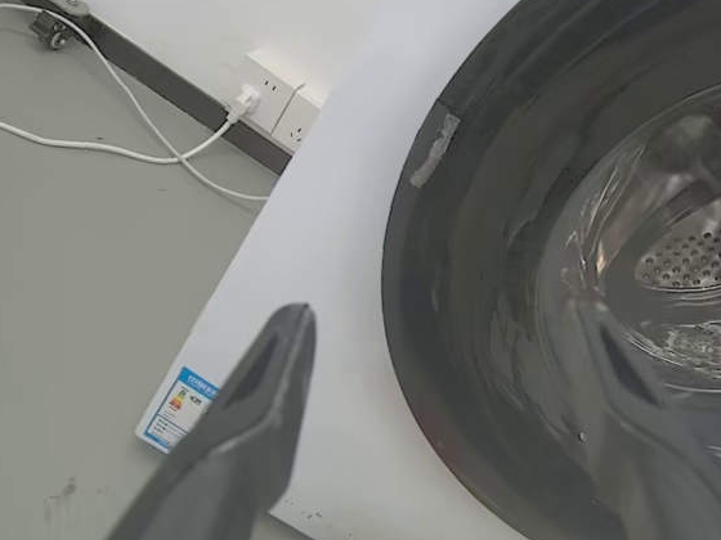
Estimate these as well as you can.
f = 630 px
Quick sanity check: the spot at pixel (53, 172) more than 200 cm out from the camera? No.
The spot at pixel (453, 430) and the spot at pixel (603, 31): which one is nearer to the camera? The spot at pixel (603, 31).
Compared to the spot at pixel (541, 457), how much farther from the lens is the spot at pixel (160, 201)? I need it in cm. ~50.5 cm.
The spot at pixel (201, 85) is how far from the camera? I need it in cm. ~113.8 cm.
